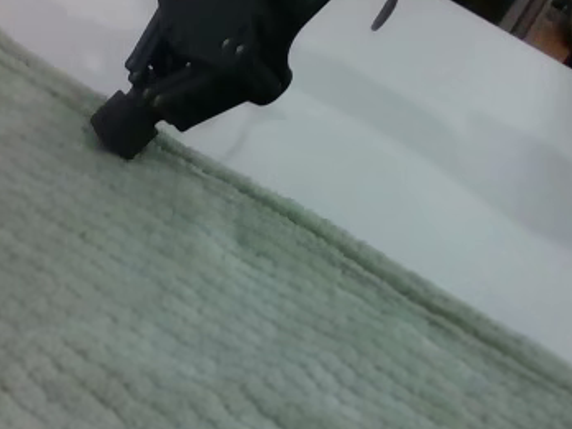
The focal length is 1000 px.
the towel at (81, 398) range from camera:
30.6 centimetres
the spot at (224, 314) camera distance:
36.8 centimetres
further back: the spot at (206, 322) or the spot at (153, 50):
the spot at (153, 50)
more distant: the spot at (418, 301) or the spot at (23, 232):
the spot at (418, 301)
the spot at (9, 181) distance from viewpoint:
37.7 centimetres
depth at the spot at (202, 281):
37.8 centimetres
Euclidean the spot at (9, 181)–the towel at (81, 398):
10.7 centimetres
